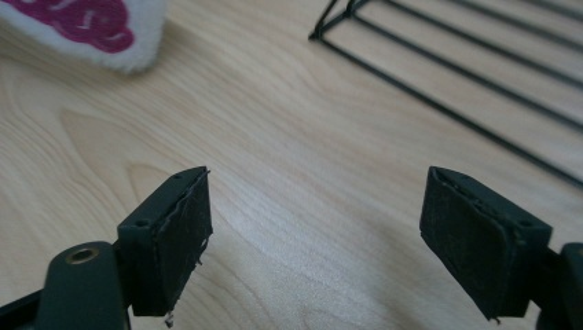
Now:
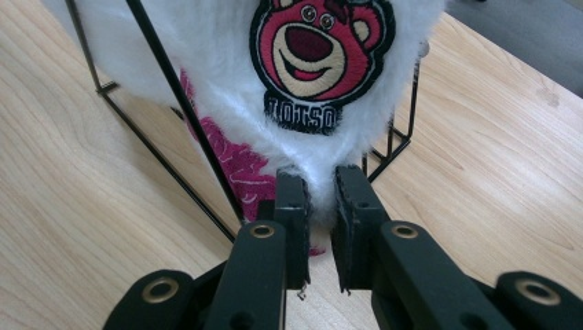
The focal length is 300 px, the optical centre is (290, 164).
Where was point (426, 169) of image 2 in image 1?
out of view
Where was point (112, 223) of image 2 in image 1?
[406, 181]
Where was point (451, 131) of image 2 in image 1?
out of view
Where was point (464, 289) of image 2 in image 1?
on the gripper
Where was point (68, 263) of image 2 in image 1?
[375, 238]
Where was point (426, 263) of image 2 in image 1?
on the gripper
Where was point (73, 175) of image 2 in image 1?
[327, 128]
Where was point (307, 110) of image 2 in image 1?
out of view
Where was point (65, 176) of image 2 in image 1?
[317, 131]
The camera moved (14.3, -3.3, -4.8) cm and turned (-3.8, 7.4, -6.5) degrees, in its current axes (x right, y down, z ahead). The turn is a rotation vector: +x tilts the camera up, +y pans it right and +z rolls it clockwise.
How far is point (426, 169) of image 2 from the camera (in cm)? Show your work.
Match in image 1: out of view, so can't triangulate
Depth ~ 23.9 cm
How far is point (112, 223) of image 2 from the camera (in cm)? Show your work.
Match in image 1: (406, 181)
Lens distortion: small
Without the rotation = (406, 181) rotated by (3.8, -7.4, 6.5) degrees = (362, 171)
Shift in x = 362 - 112 = 250 px
Pixels from centre = 362 - 290 = 72 px
Depth = (focal length * move right - pixels from centre * move ahead) / shift = (300 * 14.3 - 72 * (-4.8)) / 250 = (4290 - (-345.6)) / 250 = 4635.6 / 250 = 18.5 cm
